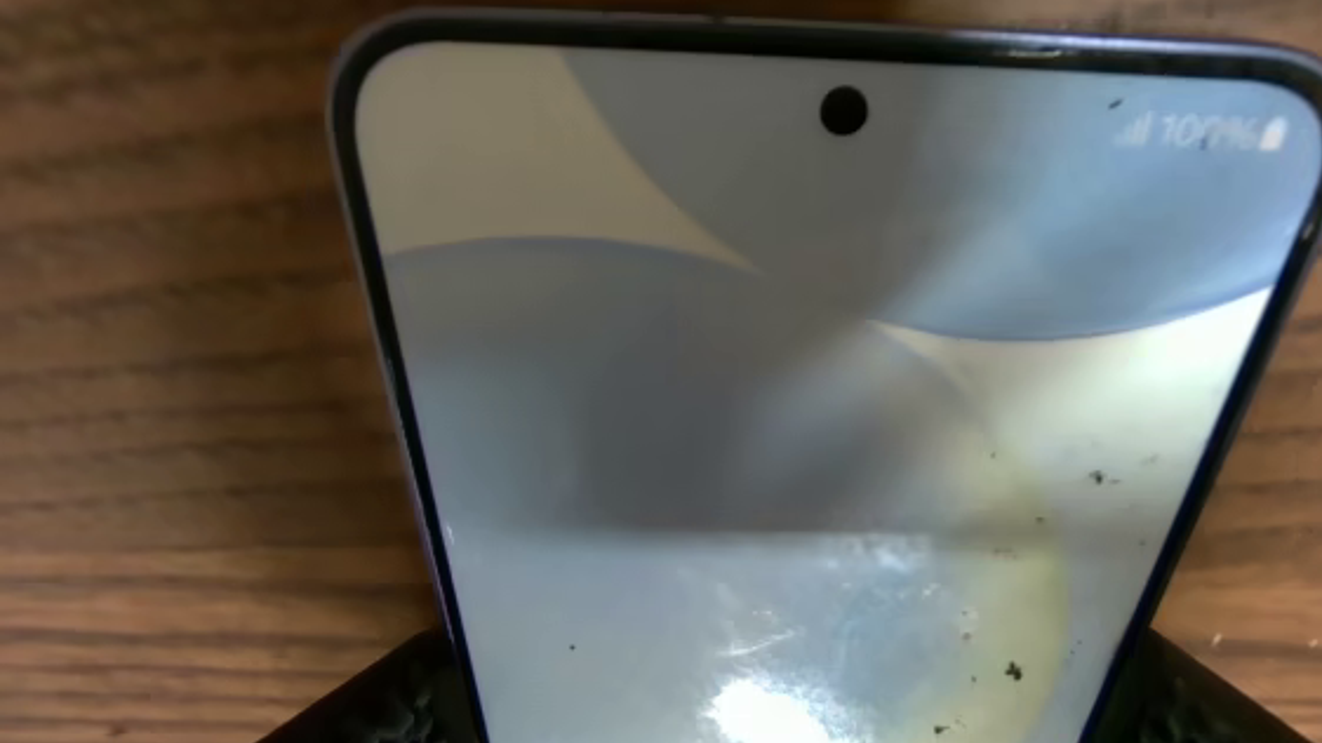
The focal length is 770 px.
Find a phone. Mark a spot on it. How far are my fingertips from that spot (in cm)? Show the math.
Where the fingertips would meet: at (747, 676), depth: about 9.5 cm
Phone: at (833, 285), depth: about 6.4 cm
Ahead = object depth - fingertip depth = 6.4 - 9.5 = -3.1 cm
Right of the fingertips: about 0.8 cm
Down from the fingertips: about -4.4 cm
Distance = sqrt(ahead^2 + right^2 + down^2) = sqrt((-3.1)^2 + 0.8^2 + (-4.4)^2) = 5.4 cm
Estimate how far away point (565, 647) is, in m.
0.086
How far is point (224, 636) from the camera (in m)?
0.096
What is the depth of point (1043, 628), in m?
0.082
